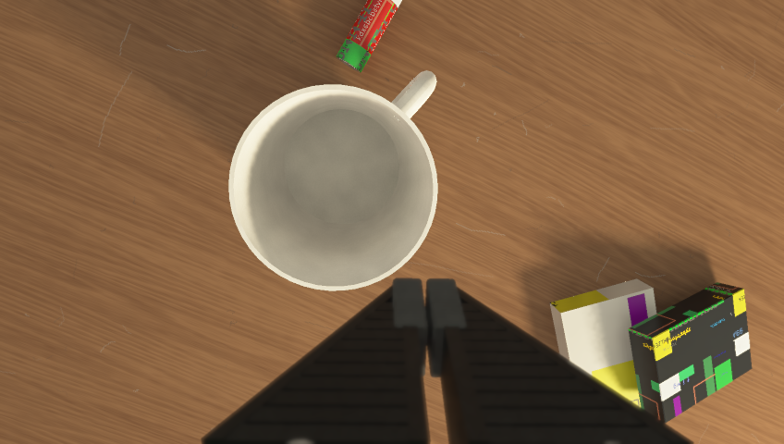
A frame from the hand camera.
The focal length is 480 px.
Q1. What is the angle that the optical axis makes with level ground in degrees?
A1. 78

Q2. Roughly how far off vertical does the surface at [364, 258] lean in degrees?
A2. 2

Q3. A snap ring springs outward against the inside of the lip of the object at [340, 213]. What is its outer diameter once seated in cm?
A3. 8.8

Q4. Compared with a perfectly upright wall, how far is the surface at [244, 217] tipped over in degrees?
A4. 2

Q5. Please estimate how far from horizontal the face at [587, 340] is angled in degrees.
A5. 0

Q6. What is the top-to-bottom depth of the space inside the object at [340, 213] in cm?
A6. 11.4

